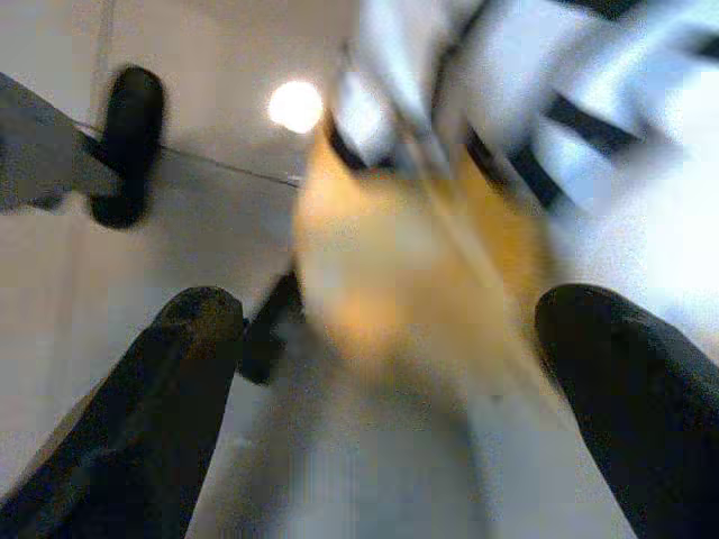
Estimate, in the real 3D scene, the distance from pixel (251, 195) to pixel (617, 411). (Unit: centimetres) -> Approximately 53.7 cm.
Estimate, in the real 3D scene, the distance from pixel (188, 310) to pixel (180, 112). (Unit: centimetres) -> Approximately 55.1 cm.
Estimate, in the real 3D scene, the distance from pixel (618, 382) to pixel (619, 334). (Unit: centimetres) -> Approximately 0.8 cm.
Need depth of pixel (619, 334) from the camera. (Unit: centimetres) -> That's 7.6 cm.
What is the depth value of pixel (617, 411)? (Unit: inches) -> Pixel (617, 411) sits about 3.1 in away.
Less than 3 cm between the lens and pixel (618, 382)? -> no
